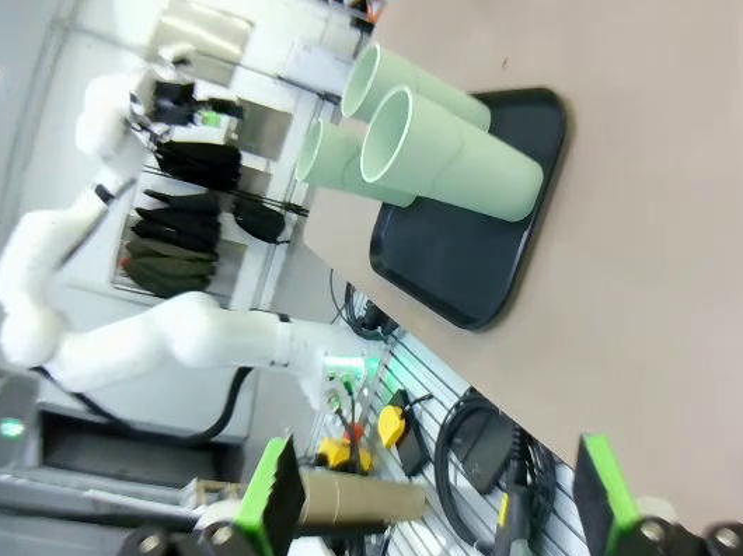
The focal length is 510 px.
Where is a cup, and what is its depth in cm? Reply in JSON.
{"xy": [426, 151], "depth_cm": 39.4}
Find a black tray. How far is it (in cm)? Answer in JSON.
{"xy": [454, 256], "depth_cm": 57.3}
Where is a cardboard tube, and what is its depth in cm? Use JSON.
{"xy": [339, 497], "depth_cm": 69.0}
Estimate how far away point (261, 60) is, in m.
3.754
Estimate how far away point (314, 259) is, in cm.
367.7
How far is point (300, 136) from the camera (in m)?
4.060
